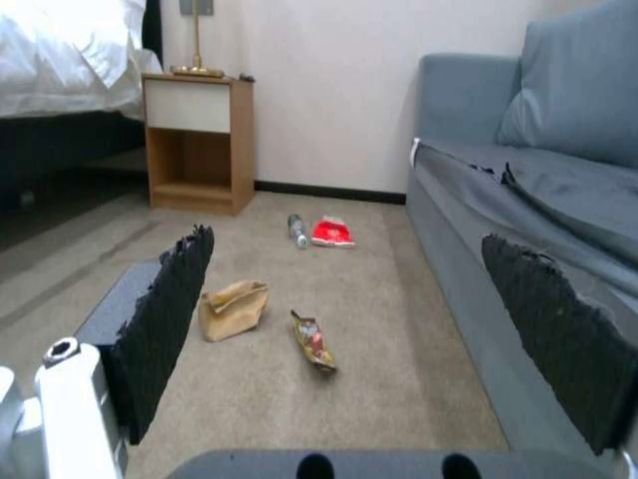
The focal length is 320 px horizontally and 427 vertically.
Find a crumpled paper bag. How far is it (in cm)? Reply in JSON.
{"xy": [234, 309], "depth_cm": 78.2}
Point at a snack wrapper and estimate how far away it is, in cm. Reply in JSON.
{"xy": [312, 338], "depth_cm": 74.9}
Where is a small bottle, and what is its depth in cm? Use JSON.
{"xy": [296, 231], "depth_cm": 123.0}
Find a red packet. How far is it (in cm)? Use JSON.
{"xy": [332, 232], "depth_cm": 124.7}
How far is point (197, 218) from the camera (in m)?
1.392
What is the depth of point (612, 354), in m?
0.070
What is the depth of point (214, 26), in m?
1.665
